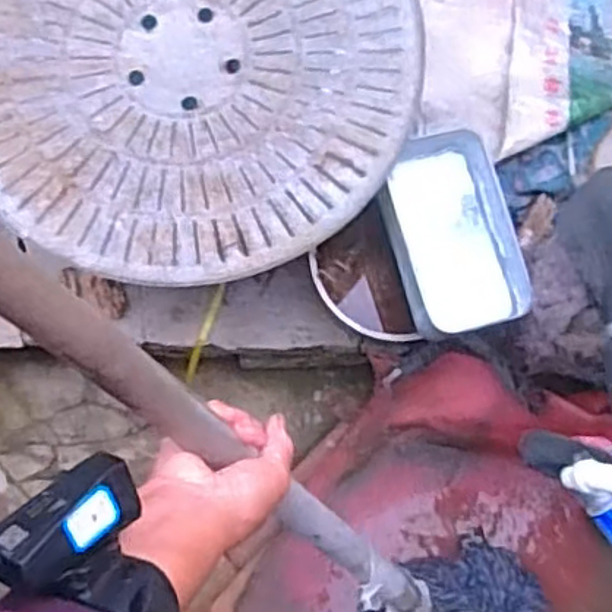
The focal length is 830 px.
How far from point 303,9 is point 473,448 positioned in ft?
1.78

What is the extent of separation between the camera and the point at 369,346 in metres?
1.00

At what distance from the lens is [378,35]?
0.91m

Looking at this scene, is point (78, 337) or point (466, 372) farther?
point (466, 372)

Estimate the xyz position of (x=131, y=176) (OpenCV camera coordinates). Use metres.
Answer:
(-0.185, -0.137, 0.883)

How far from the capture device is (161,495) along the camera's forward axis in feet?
1.37

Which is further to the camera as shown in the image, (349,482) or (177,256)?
(349,482)

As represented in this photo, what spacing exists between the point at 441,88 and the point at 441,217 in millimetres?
172

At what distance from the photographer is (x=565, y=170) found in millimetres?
995

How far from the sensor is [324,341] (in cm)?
99.9

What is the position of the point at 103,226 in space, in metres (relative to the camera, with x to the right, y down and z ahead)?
(-0.211, -0.083, 0.869)

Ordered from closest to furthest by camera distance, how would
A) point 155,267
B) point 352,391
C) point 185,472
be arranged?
point 185,472 < point 155,267 < point 352,391

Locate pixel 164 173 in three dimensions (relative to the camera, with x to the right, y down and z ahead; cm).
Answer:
(-15.0, -14.0, 88.6)

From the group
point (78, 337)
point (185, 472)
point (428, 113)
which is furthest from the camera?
point (428, 113)

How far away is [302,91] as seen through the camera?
906mm

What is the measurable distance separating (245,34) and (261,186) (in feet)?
0.60

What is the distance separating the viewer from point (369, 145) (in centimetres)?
88.1

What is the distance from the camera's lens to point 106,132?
89.4 cm

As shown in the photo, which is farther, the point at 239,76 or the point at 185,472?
the point at 239,76

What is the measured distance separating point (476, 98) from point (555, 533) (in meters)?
0.52

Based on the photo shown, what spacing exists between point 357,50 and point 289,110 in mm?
102

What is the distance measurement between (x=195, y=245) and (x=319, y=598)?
42.4 centimetres

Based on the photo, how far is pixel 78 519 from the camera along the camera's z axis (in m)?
0.35
